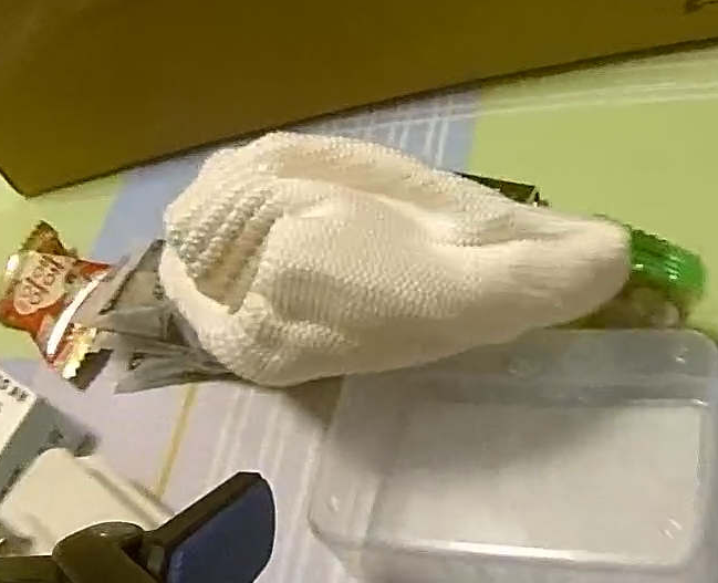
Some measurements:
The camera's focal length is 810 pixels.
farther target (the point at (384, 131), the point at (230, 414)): the point at (384, 131)
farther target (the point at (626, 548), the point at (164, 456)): the point at (164, 456)
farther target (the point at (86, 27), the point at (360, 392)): the point at (86, 27)
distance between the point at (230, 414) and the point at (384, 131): 11.7 centimetres
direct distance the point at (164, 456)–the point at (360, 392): 6.4 centimetres
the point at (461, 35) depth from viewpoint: 27.1 centimetres
